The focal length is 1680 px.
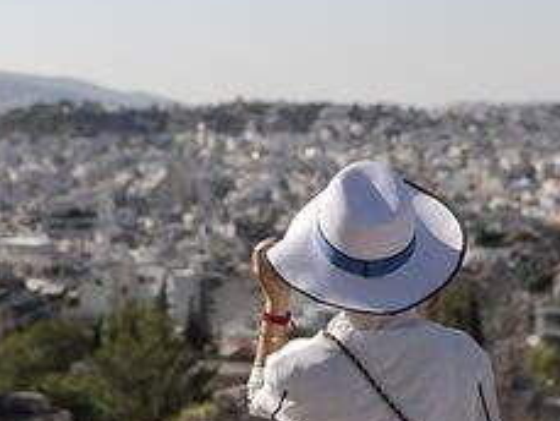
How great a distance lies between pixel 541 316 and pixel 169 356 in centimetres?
3287

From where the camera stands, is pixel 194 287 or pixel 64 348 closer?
pixel 64 348

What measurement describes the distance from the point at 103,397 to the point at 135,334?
5.84 meters

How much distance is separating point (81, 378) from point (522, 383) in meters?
12.6

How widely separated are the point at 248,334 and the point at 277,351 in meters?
53.7

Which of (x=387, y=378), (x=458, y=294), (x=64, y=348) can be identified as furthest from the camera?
(x=64, y=348)

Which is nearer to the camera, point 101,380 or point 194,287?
point 101,380

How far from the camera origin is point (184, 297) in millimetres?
75991

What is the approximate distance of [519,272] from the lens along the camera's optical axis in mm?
19270

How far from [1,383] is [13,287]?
41424mm

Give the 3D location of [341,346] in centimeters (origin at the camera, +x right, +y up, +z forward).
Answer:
(15, -34, 418)

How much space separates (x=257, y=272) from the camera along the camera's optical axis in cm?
431

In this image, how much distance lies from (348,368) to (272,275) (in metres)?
0.34

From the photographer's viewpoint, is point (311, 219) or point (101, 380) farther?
point (101, 380)

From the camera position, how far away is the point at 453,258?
14.0 ft

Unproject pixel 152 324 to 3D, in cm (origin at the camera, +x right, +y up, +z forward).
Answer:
(-236, -212, 3119)

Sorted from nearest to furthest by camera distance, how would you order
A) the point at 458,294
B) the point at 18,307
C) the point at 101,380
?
the point at 458,294 → the point at 101,380 → the point at 18,307

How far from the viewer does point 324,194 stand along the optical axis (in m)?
4.31

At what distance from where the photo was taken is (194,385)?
29.2 meters

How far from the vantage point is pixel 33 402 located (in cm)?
1417

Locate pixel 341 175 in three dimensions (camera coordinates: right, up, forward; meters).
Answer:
(0.16, 0.09, 4.34)

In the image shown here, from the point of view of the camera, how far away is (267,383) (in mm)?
4241

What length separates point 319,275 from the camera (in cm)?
420
